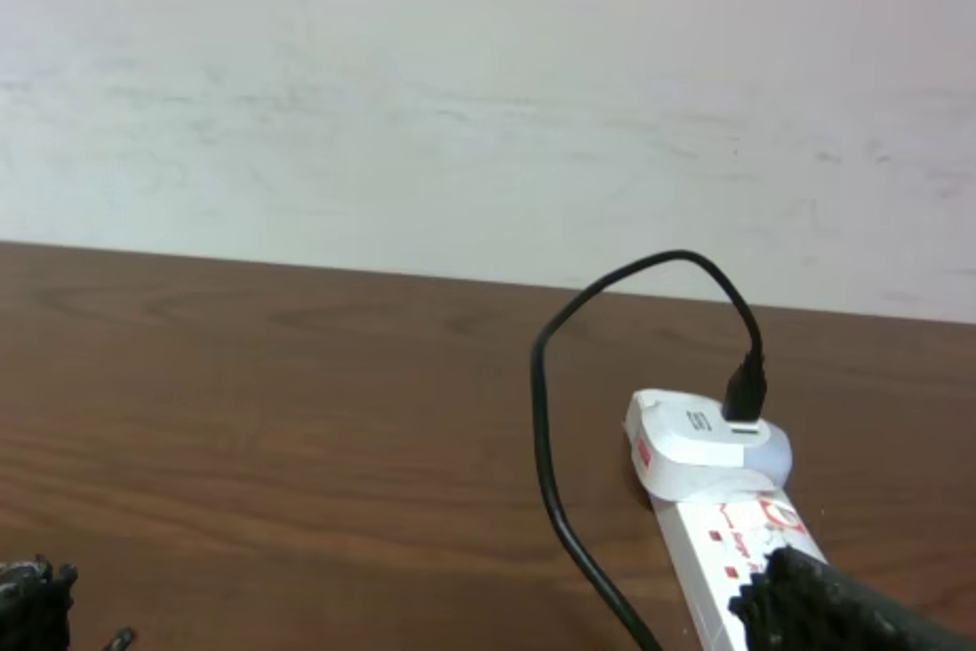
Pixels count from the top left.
> How far laterally do the gripper fingers have to travel to be aligned with the socket located at 710,514 in cm? Answer in JSON. Use signs: + is right.
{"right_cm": 14.8}
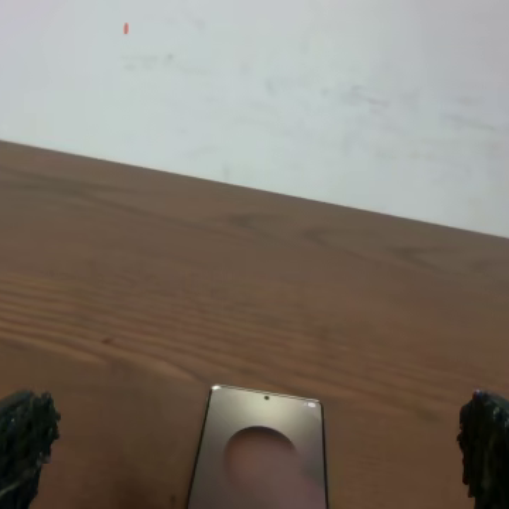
> How far laterally do the gripper fingers have to travel to be aligned with the phone located at 265,451 in cm? Answer in JSON. Use signs: + is right.
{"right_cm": 0.4}
